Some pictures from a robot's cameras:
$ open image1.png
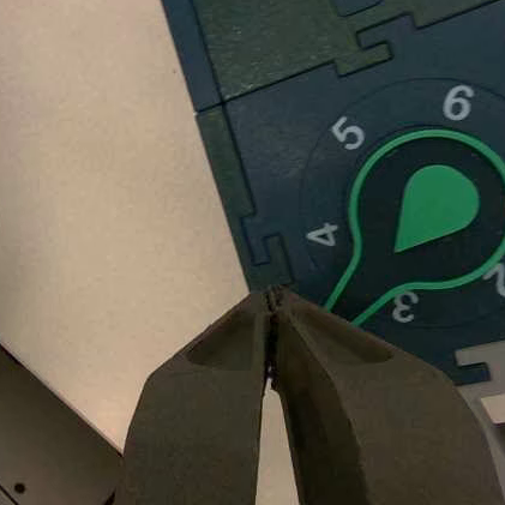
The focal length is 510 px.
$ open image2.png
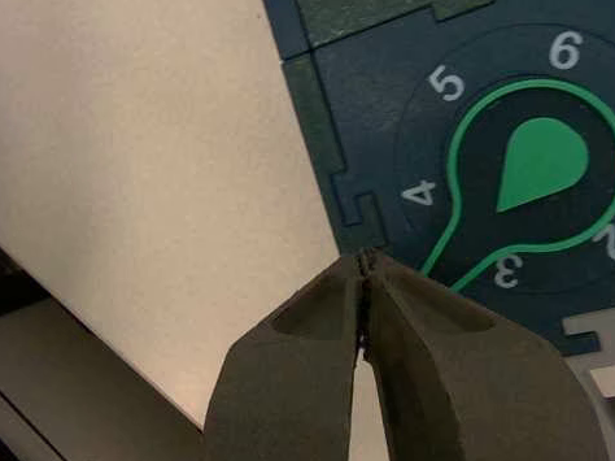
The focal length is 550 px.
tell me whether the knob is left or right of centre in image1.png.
right
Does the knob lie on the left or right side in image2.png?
right
